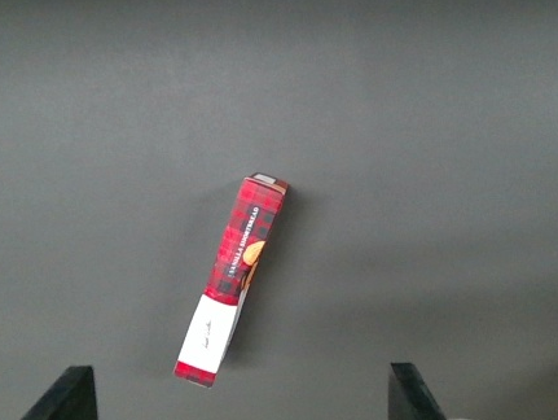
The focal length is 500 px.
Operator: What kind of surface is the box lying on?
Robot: A plain grey surface.
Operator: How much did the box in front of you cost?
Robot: I can't tell its price from the photo.
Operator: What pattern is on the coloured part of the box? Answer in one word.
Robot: Plaid
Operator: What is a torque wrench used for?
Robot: It tightens bolts or nuts to a specific torque.
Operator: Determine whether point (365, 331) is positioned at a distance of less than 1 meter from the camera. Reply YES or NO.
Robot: YES.
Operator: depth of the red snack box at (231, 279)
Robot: 0.484 meters from the camera.
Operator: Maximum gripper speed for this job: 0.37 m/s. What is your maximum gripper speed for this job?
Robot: 0.37 m/s
